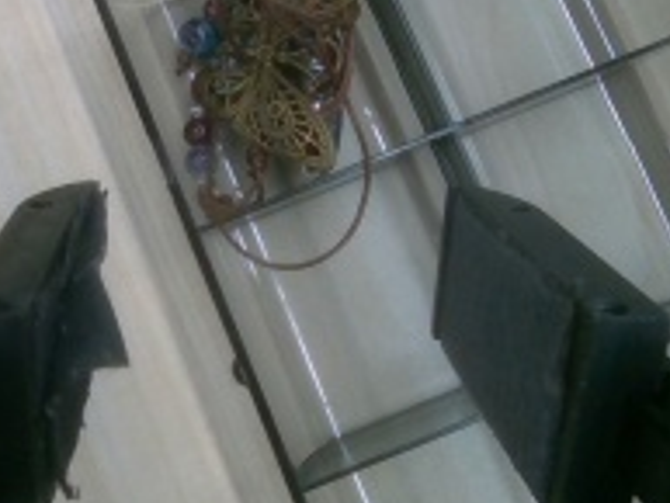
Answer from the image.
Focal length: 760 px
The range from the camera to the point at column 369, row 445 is 19 cm.
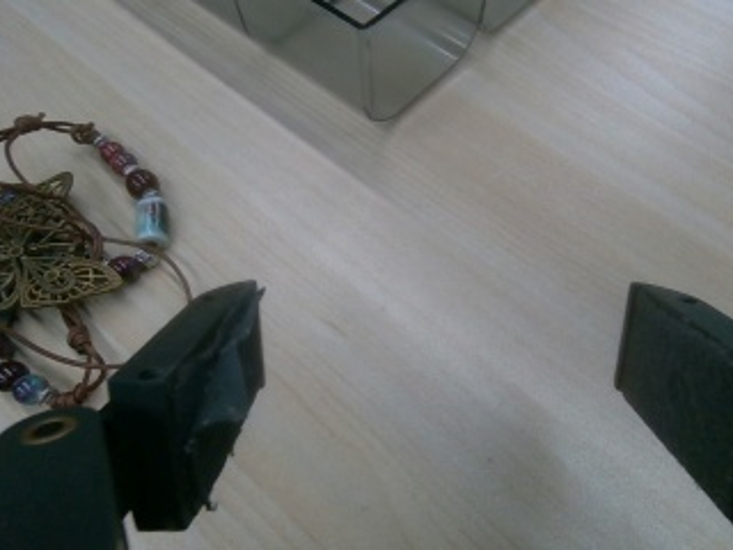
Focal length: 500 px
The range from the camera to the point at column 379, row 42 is 14 cm.
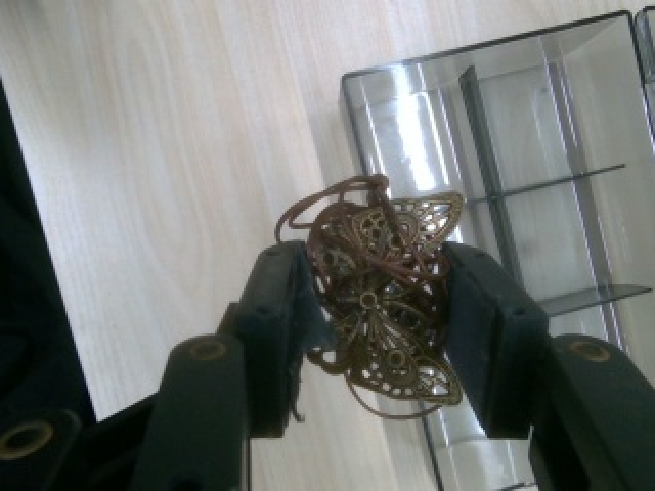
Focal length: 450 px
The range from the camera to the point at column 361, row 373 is 10 cm.
